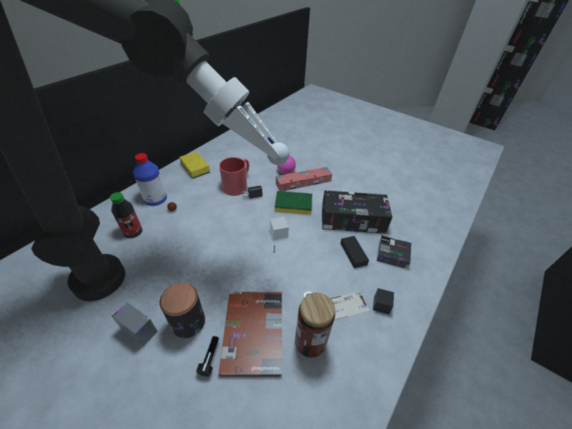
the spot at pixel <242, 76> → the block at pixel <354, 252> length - 88.5 centimetres
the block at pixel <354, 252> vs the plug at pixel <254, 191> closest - the block
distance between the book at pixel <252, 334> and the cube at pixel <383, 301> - 30.3 centimetres
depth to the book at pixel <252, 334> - 66.5 centimetres
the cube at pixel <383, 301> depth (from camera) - 70.7 centimetres
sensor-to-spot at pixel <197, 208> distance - 95.4 centimetres
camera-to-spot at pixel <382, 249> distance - 82.6 centimetres
